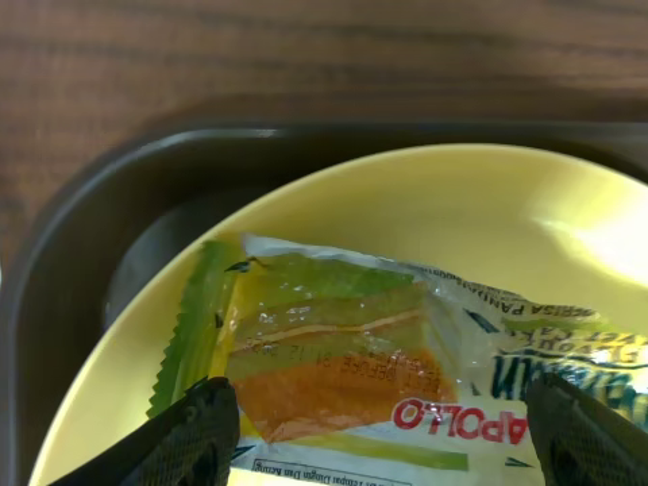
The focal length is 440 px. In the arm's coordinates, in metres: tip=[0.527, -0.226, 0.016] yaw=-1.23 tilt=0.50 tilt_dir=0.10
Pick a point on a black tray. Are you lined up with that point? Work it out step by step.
Black tray: at (166, 184)
Going straight down, the gripper lands at: (374, 398)
Offset right in the picture ≈ -0.049 m
Offset up in the picture ≈ 0.048 m
Picture right, in the arm's axes = (cos(yaw), sin(yaw)) = (cos(-1.23), sin(-1.23)) = (0.334, -0.942)
Picture up, in the arm's axes = (-sin(yaw), cos(yaw)) = (0.942, 0.334)
Move = offset right × picture right + offset up × picture up = -0.049 × (0.334, -0.942) + 0.048 × (0.942, 0.334) = (0.029, 0.062) m
Target = tip + move = (0.527, -0.226) + (0.029, 0.062) = (0.556, -0.164) m
Length of the move = √(0.029² + 0.062²) = 0.068 m
Lined up (within 0.02 m)? 0.068 ≥ 0.02, so no
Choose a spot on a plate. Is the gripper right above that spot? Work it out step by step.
Plate: at (524, 218)
Going straight down, the gripper lands at: (374, 398)
Offset right in the picture ≈ 0.038 m
Offset up in the picture ≈ 0.041 m
Picture right, in the arm's axes = (cos(yaw), sin(yaw)) = (cos(-1.23), sin(-1.23)) = (0.334, -0.942)
Picture up, in the arm's axes = (-sin(yaw), cos(yaw)) = (0.942, 0.334)
Move = offset right × picture right + offset up × picture up = 0.038 × (0.334, -0.942) + 0.041 × (0.942, 0.334) = (0.051, -0.022) m
Target = tip + move = (0.527, -0.226) + (0.051, -0.022) = (0.578, -0.248) m
Length of the move = √(0.051² + (-0.022)²) = 0.056 m
Lined up (within 0.02 m)? 0.056 ≥ 0.02, so no
